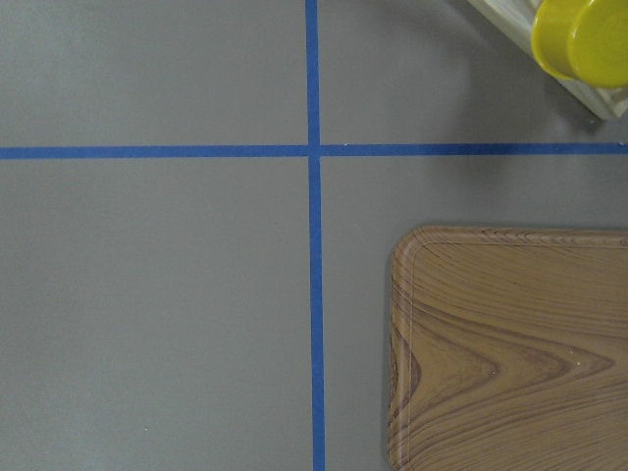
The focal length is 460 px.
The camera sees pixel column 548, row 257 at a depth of 373 mm.
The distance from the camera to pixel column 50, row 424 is 376 mm.
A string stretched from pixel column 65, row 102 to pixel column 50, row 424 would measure 269 mm.
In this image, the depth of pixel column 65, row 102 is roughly 380 mm.
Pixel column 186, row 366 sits 380 mm from the camera.
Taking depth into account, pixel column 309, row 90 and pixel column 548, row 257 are 241 mm apart.
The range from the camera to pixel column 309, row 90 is 386 mm.
